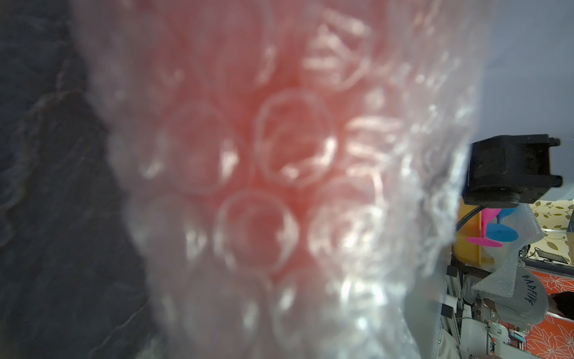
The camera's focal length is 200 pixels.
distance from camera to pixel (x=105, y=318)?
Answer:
~3.0 inches.
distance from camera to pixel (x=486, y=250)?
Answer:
~22.9 inches.
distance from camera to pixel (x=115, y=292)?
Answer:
~3.1 inches.
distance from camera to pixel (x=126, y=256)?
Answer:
~3.2 inches.
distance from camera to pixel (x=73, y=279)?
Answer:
~2.8 inches.
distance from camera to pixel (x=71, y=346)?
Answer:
~2.8 inches.
